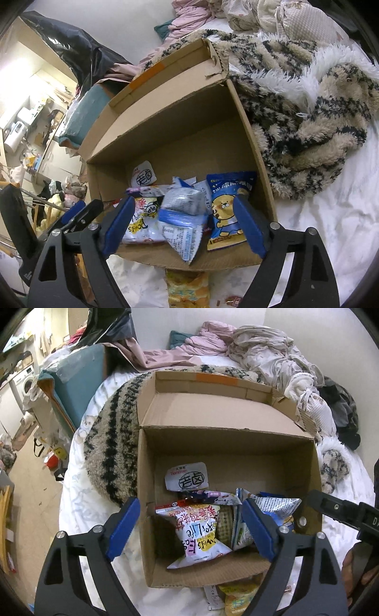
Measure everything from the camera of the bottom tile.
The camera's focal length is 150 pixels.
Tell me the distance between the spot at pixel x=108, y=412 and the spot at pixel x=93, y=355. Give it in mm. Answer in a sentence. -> Taking depth into account, the spot at pixel x=108, y=412 and the spot at pixel x=93, y=355 are 422 mm apart.
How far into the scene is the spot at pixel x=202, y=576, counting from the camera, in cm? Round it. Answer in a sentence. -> In this image, the depth of the spot at pixel x=202, y=576 is roughly 14 cm.
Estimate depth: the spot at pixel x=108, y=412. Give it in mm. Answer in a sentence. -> The range from the camera to the spot at pixel x=108, y=412 is 251 mm.
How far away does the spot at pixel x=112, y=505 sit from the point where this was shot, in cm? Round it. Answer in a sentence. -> Seen from the camera, the spot at pixel x=112, y=505 lies at a depth of 24 cm.
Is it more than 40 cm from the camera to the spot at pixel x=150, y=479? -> No
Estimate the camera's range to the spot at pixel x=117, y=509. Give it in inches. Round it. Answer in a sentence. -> From where the picture was taken, the spot at pixel x=117, y=509 is about 9 in away.
